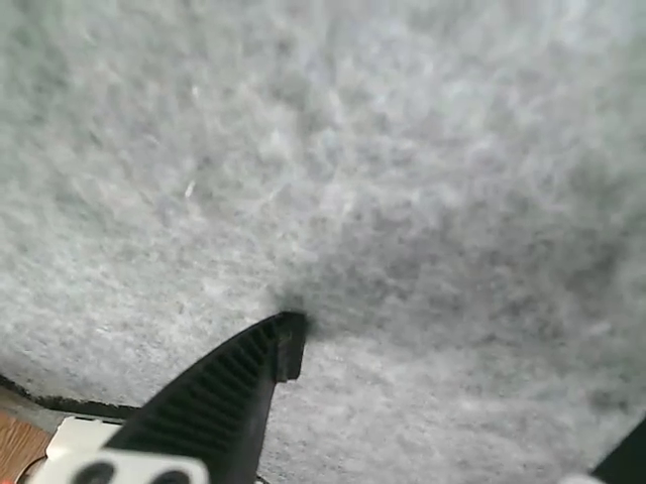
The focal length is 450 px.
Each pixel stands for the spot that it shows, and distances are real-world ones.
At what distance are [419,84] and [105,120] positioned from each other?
52mm

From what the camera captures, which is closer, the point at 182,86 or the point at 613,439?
the point at 182,86

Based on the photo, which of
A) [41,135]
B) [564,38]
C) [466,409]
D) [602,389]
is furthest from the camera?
[466,409]

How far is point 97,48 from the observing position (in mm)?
68

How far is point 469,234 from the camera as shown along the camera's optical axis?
79 mm

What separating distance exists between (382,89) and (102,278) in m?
0.087

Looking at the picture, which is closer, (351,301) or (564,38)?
(564,38)

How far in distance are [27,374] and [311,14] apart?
18.6 cm

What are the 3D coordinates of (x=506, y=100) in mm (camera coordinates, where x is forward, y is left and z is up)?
(61, -23, 19)

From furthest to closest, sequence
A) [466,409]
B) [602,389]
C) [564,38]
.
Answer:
[466,409]
[602,389]
[564,38]

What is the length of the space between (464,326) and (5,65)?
0.097 meters

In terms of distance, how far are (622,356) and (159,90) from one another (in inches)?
3.98

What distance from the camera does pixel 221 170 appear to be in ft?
0.262

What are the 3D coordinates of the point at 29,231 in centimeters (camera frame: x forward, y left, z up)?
(10.5, 7.0, 0.3)

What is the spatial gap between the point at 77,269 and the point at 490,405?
11.1cm

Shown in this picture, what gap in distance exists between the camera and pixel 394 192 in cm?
7.6

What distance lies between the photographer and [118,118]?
76 millimetres

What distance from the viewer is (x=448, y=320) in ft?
0.320

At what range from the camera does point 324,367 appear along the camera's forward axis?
12.4 centimetres

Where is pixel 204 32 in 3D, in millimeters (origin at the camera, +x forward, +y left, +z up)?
(63, 18, 29)

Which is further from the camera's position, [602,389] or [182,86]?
[602,389]

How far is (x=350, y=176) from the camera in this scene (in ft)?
0.247

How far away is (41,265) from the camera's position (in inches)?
4.54
